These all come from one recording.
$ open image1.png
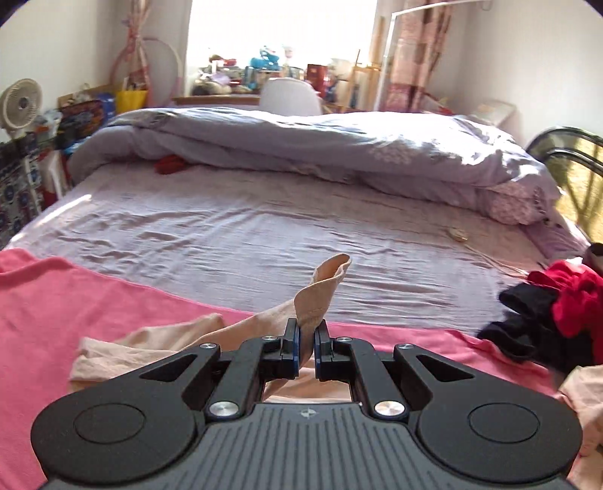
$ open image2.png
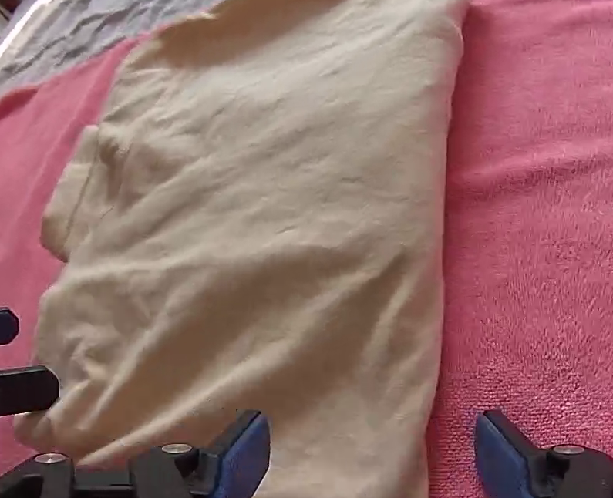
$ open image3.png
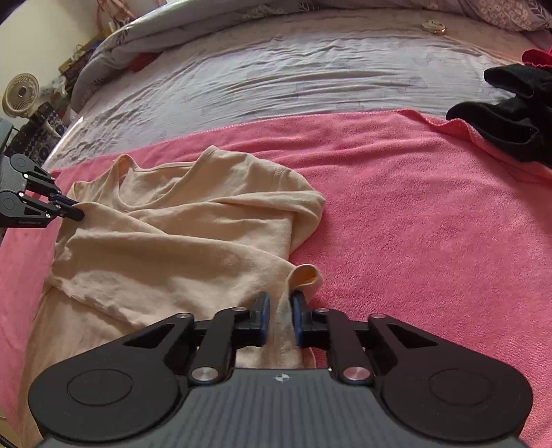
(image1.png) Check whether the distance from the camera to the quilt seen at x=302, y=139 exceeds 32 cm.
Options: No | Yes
Yes
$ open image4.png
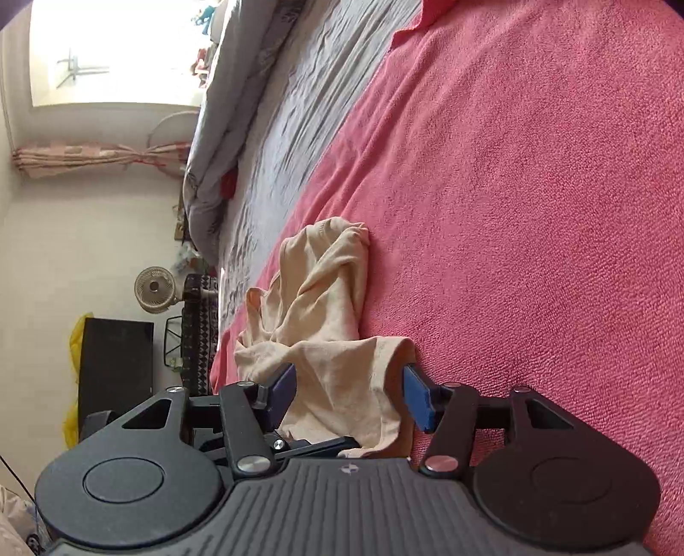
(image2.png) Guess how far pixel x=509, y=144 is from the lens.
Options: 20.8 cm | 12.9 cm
20.8 cm
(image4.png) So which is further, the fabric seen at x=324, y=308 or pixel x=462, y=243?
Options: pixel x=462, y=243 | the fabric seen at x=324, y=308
the fabric seen at x=324, y=308
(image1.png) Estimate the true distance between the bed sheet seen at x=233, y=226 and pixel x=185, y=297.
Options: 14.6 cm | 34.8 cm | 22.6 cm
22.6 cm
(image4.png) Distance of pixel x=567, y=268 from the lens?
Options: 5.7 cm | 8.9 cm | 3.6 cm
8.9 cm
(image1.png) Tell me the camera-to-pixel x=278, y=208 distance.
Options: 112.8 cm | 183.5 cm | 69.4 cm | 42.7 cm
69.4 cm
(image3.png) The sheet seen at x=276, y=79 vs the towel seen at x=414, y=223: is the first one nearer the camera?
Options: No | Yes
No
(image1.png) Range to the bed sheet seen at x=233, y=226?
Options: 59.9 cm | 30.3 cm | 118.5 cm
59.9 cm
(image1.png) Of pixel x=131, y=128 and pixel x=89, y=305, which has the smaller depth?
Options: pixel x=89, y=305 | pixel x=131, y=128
pixel x=89, y=305
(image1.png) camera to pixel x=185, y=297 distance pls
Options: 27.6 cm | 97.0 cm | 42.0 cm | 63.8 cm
42.0 cm
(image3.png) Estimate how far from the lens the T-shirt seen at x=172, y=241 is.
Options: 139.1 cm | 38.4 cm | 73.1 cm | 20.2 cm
20.2 cm
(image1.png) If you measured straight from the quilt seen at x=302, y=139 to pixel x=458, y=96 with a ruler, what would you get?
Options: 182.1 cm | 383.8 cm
182.1 cm
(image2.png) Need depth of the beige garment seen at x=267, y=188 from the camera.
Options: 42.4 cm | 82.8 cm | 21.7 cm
21.7 cm
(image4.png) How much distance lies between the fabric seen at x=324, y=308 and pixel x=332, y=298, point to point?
1.8 cm
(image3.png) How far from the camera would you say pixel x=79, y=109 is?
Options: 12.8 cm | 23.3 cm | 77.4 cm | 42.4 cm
77.4 cm
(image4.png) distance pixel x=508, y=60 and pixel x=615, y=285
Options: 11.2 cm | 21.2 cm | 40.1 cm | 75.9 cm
11.2 cm
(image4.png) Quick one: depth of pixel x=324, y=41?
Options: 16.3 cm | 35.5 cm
35.5 cm
